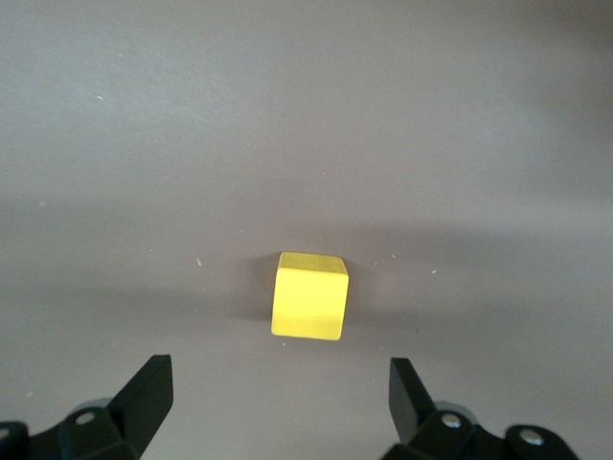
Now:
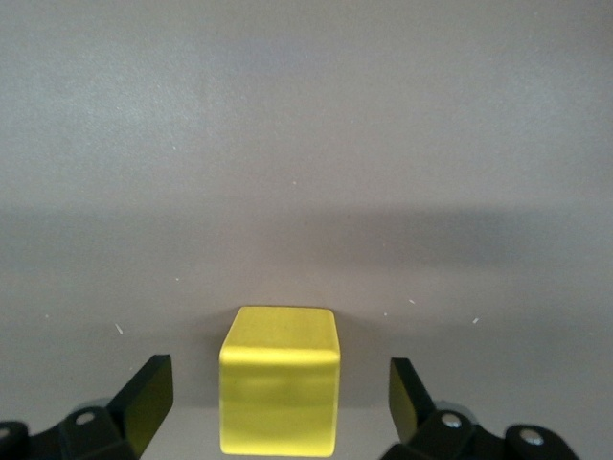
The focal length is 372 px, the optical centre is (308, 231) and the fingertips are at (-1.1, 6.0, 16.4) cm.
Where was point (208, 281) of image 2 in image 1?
[261, 233]
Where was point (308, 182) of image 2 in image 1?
[333, 174]
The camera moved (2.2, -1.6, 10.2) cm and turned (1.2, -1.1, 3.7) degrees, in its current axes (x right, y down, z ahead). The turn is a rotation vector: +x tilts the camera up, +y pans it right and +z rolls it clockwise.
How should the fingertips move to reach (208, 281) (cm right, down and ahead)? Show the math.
In image 1: (261, 233)
Lens distortion: small
Corrected for the turn = (261, 233) rotated by (-1.2, 1.1, -3.7) degrees = (269, 244)
Shift in x = 269 - 208 = 61 px
Pixels from centre = 269 - 308 = -39 px
Depth = (focal length * move right - pixels from centre * move ahead) / shift = (372 * 2.2 - (-39) * 10.2) / 61 = (818.4 - (-397.8)) / 61 = 1216.2 / 61 = 19.9 cm
Right of the camera = (x - centre x) * depth / focal length = (208 - 308) * 19.9 / 372 = -5.3 cm
Down from the camera = (y - centre y) * depth / focal length = (281 - 231) * 19.9 / 372 = 2.7 cm
Offset = (right, down, depth) - fingertips = (-5.3, 2.7, 19.9) - (-1.1, 6.0, 16.4) = (-4.2, -3.3, 3.5) cm
Would closing now pinch that exact spot? no
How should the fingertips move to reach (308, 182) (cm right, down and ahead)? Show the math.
In image 1: (333, 174)
Lens distortion: small
Corrected for the turn = (333, 174) rotated by (-1.2, 1.1, -3.7) degrees = (337, 180)
Shift in x = 337 - 308 = 29 px
Pixels from centre = 337 - 308 = 29 px
Depth = (focal length * move right - pixels from centre * move ahead) / shift = (372 * 2.2 - 29 * 10.2) / 29 = (818.4 - 295.8) / 29 = 522.6 / 29 = 18.0 cm
Right of the camera = (x - centre x) * depth / focal length = (308 - 308) * 18.0 / 372 = 0.0 cm
Down from the camera = (y - centre y) * depth / focal length = (182 - 231) * 18.0 / 372 = -2.4 cm
Offset = (right, down, depth) - fingertips = (0.0, -2.4, 18.0) - (-1.1, 6.0, 16.4) = (1.1, -8.4, 1.6) cm
Would closing now pinch that exact spot? no
